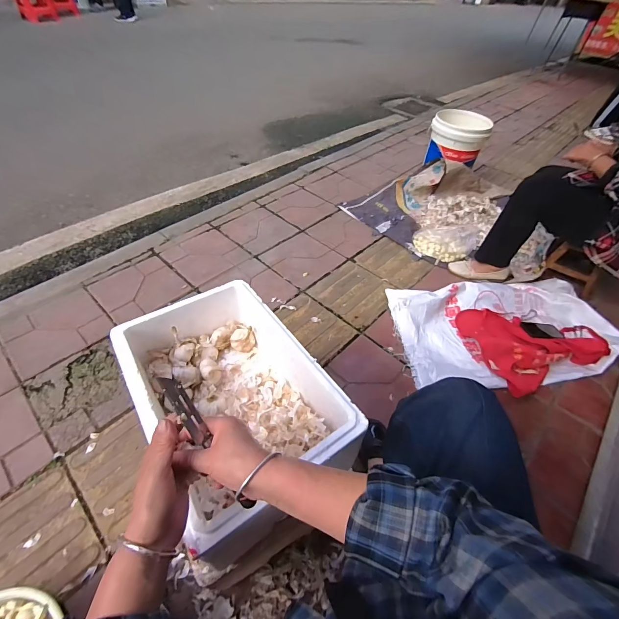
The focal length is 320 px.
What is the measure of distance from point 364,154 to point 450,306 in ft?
4.69

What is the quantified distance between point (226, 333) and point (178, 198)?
1.36 m

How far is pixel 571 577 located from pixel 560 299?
1.38 m

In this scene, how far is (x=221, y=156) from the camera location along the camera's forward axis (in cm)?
213.7

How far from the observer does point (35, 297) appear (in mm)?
1222

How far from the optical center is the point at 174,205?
1.76 metres

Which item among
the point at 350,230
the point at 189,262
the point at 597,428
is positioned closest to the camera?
the point at 597,428

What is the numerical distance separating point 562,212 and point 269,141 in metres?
1.91

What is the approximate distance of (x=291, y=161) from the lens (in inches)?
86.53

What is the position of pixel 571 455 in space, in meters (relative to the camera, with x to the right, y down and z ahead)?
(0.761, 0.425, 0.918)

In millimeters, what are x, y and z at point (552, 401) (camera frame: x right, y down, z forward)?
(796, 301, 1035)

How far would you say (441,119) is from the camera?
1704 millimetres

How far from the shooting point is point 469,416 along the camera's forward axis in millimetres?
468

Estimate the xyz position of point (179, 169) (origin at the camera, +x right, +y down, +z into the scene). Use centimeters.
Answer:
(-80.7, -87.4, 196.6)

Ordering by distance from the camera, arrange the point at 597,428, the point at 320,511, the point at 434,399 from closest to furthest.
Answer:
the point at 320,511
the point at 434,399
the point at 597,428

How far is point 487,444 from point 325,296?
2.931 ft

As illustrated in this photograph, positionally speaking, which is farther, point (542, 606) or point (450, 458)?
point (450, 458)

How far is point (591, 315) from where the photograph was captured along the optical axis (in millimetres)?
1206

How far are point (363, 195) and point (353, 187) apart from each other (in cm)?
11.4

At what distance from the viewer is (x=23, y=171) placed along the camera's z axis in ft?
5.03

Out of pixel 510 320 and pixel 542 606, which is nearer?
pixel 542 606

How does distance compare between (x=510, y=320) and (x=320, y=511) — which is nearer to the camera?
(x=320, y=511)

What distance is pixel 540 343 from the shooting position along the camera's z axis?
1.11 meters
